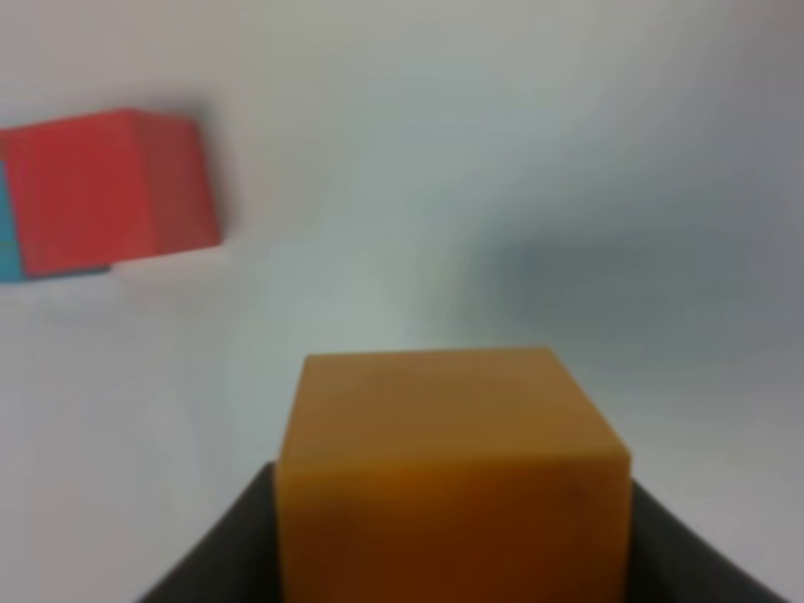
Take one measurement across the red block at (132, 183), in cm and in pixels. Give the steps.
Physical size ≈ 5.5 cm
Endpoints: (13, 205), (204, 170)
Size in the image = √((204 − 13)² + (205 − 170)²) = 194 px
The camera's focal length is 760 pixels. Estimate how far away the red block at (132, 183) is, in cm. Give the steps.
Distance from the camera = focal length × physical size / size in the image = 760 × 5.5 / 194 = 21.5 cm
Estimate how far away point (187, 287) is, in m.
0.249
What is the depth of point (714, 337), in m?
0.220
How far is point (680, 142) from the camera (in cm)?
21.6
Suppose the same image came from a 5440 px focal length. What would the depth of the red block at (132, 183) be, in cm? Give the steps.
Distance from the camera = focal length × physical size / size in the image = 5440 × 5.5 / 194 = 154.2 cm
